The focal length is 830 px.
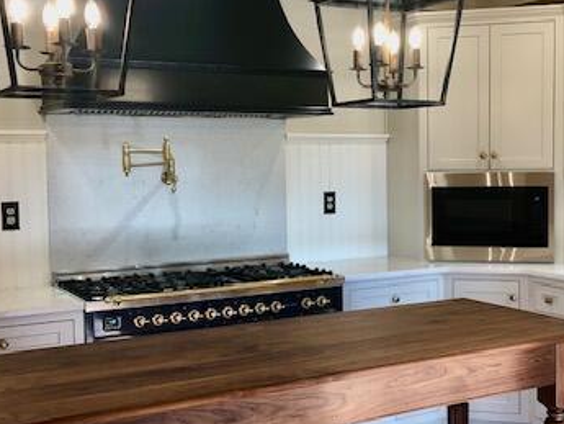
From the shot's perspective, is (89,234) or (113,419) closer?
(113,419)

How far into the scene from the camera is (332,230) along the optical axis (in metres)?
4.78

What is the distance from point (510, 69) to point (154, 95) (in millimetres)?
1929

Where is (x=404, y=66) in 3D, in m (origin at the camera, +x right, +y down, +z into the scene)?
(0.33, -0.39, 2.20)

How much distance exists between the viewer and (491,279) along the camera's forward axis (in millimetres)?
4232

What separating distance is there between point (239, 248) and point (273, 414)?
2.48 m

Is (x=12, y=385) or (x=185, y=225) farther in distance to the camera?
(x=185, y=225)

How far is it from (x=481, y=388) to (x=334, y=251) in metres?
2.48

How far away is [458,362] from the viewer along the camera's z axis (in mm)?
2288

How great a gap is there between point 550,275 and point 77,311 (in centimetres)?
224

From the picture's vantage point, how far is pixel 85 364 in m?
2.29

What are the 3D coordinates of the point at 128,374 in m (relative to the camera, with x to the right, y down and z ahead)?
(-0.39, 0.41, 2.16)

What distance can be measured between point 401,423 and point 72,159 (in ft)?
6.93

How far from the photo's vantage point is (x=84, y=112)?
3992 millimetres

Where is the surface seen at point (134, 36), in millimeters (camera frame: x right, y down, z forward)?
(-646, -776, 3765)

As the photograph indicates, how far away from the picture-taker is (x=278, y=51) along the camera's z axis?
4103 millimetres

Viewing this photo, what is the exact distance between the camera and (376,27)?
2.16 m

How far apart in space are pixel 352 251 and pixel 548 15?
1.72m

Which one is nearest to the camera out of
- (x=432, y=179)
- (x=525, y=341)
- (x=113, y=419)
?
(x=113, y=419)

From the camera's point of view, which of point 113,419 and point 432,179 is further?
point 432,179

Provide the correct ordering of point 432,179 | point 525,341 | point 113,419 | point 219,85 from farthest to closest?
point 432,179, point 219,85, point 525,341, point 113,419

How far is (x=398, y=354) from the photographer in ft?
7.45

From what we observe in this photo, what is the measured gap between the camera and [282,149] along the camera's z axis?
458 centimetres
